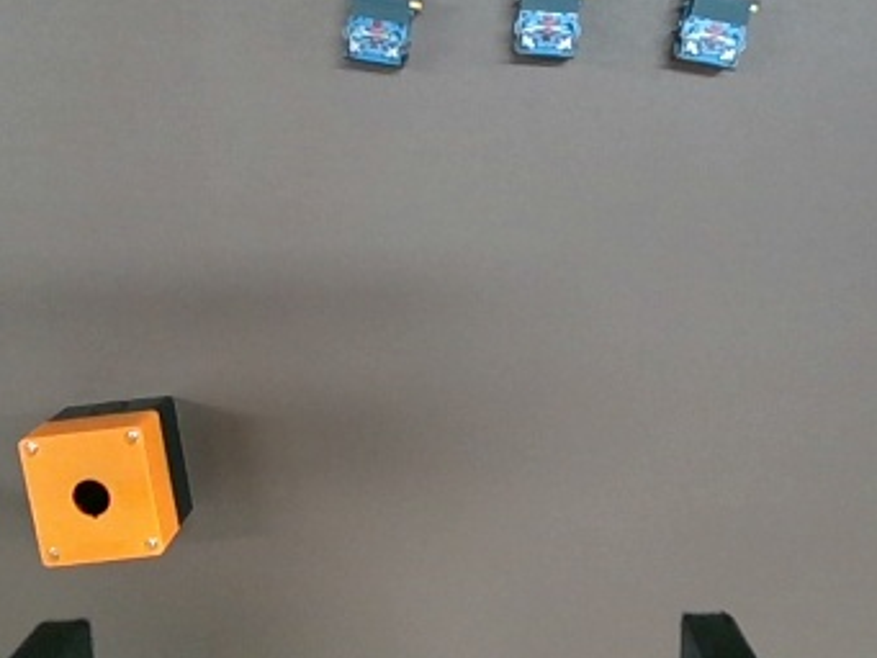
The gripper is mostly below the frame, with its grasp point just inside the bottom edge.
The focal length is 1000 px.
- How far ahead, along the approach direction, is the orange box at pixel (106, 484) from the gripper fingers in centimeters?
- ~38.8 cm
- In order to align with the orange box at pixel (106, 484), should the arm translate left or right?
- left
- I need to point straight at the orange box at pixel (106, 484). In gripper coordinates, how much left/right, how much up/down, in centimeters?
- 18.1 cm to the left, 10.6 cm down
